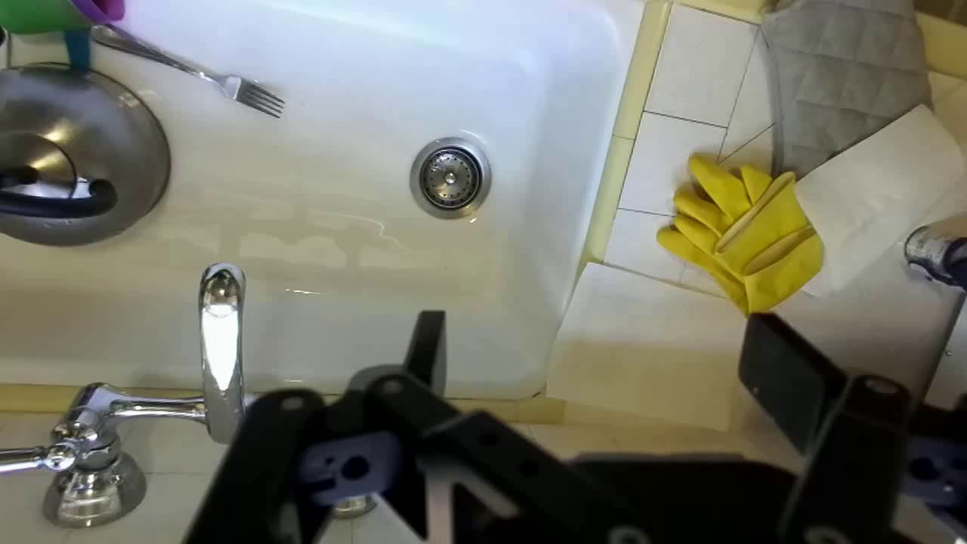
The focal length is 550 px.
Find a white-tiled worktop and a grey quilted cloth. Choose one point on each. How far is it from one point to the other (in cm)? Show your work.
White-tiled worktop: at (699, 69), depth ≈ 54.9 cm
Grey quilted cloth: at (845, 69), depth ≈ 54.9 cm
Difference across the image ≈ 14.5 cm
Depth difference = 54.9 - 54.9 = 0.0 cm
Distance = √(difference across the image² + depth difference²) = √(14.5² + 0.0²) = 14.5 cm
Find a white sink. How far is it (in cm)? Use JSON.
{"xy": [317, 173], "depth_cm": 71.4}
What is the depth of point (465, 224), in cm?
78.2
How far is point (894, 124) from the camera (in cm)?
54.5
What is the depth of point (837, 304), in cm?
64.6
